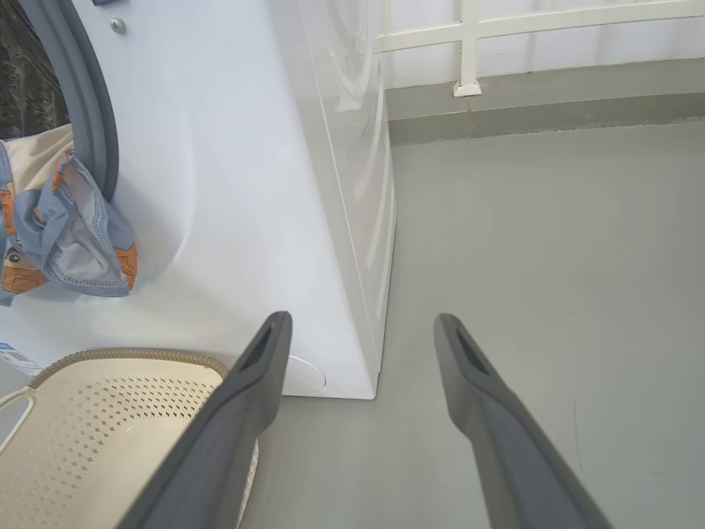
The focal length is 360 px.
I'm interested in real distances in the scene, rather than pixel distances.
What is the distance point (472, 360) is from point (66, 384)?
539 millimetres

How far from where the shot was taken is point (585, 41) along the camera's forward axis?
32.66 inches

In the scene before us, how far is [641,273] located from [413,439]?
413 mm

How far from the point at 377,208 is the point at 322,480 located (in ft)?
1.087

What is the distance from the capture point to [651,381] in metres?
0.404

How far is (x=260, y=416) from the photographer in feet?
0.244

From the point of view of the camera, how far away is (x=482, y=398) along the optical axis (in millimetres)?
71

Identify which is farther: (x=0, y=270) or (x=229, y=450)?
(x=0, y=270)

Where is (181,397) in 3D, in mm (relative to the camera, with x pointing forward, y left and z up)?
(448, 215, -168)

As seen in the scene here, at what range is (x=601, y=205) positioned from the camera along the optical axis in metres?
0.630

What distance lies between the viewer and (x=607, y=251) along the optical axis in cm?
55.4

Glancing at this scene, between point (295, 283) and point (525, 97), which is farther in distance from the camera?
point (525, 97)

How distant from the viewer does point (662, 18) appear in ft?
2.391

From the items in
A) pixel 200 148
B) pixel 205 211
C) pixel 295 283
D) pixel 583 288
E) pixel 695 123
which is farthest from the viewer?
pixel 695 123

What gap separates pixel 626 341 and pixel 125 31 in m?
0.587

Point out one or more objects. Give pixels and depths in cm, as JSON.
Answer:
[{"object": "blue label sticker", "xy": [10, 356], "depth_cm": 50.4}, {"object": "white rail", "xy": [469, 44], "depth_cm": 80.3}]

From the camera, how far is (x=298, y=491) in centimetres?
39.9

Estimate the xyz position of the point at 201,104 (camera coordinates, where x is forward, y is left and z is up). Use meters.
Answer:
(0.204, 0.086, 0.092)
